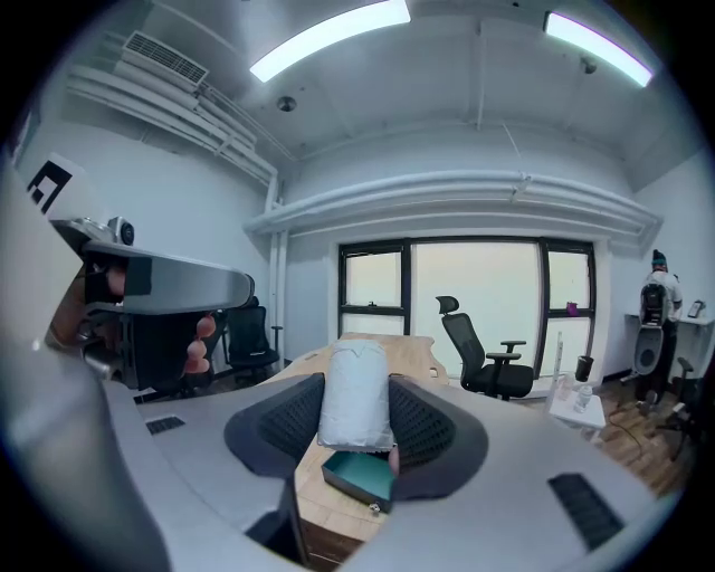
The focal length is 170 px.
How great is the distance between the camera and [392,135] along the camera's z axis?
1.711m

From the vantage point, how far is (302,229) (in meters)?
2.237

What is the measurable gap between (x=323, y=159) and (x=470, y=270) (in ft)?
8.227

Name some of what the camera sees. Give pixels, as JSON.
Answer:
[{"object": "packet", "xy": [356, 392]}, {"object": "box", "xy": [359, 474]}]

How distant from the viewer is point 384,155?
174.3cm

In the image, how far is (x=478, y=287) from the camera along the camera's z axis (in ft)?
5.774

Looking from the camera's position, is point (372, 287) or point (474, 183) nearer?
point (474, 183)

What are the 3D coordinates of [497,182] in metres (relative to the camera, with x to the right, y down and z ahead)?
(1.173, -0.879, 1.032)

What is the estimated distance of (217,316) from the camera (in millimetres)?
1223

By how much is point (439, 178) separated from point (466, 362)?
154.3 centimetres

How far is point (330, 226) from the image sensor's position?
208.4cm

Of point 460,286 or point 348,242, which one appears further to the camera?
point 348,242

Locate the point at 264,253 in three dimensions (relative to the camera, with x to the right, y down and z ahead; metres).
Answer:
(-1.376, -0.493, 2.235)

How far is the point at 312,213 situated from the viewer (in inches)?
68.45

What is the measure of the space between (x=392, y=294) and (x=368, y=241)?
77.0cm

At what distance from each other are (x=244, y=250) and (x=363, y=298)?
1.728 m

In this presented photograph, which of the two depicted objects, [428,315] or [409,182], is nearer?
[409,182]

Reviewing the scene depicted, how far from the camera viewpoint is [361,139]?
5.955 ft
